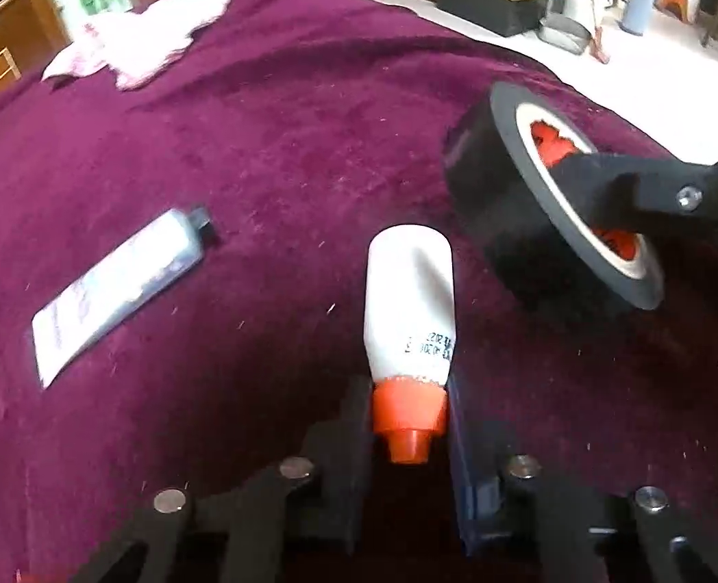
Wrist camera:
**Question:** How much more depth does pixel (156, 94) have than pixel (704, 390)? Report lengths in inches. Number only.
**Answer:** 5.2

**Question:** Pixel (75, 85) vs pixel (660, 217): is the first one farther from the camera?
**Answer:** Yes

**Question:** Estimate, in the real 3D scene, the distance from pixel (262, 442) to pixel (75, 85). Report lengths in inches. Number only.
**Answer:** 14.6

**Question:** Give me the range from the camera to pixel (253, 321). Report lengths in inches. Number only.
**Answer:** 6.0

